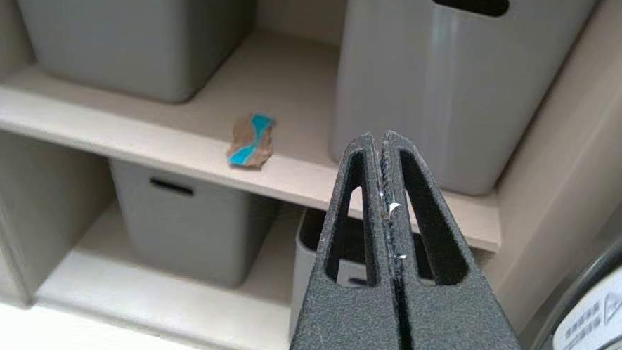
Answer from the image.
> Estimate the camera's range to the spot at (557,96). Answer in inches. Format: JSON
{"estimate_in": 18.2}
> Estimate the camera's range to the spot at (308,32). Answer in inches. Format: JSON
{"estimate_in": 36.7}
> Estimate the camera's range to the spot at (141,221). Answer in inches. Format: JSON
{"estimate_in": 34.7}
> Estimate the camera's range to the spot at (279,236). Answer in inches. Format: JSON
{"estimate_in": 41.4}
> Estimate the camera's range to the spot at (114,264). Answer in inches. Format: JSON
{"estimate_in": 38.0}
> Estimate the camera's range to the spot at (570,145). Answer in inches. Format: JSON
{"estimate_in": 16.2}
